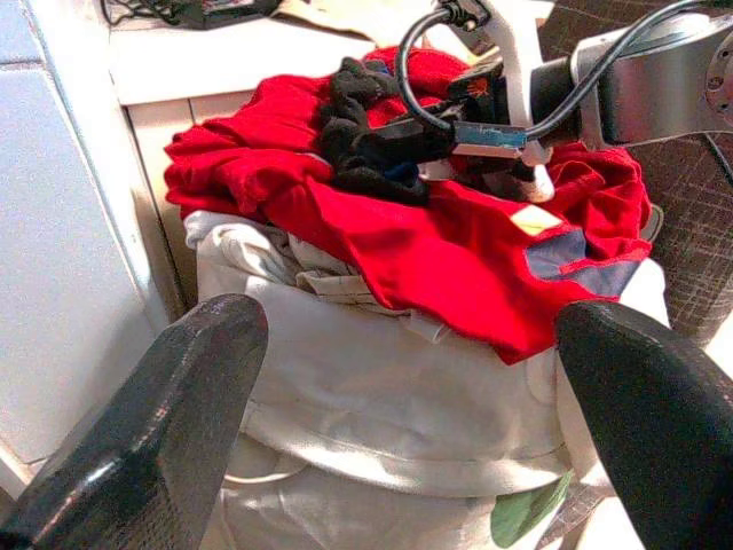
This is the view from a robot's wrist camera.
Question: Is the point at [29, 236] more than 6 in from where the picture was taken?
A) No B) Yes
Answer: B

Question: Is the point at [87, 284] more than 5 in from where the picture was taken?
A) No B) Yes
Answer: B

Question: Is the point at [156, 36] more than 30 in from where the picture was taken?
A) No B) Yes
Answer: A

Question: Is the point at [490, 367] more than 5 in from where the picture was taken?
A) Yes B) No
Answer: A

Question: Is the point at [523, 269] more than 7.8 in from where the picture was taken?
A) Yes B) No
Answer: A

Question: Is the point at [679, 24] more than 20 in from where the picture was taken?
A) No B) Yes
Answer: A

